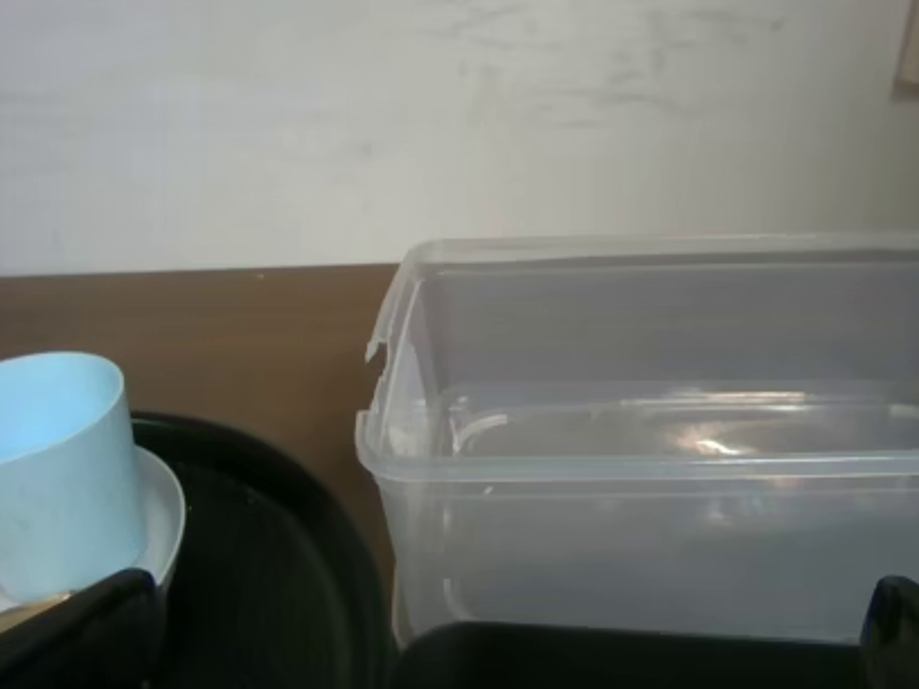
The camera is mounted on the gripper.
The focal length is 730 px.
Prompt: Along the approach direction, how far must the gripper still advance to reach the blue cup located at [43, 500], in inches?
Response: 5.5 inches

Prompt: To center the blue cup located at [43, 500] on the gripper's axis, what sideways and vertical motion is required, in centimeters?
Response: left by 16.7 centimeters, then down by 8.8 centimeters

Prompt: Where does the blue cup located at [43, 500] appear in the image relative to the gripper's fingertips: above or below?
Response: above

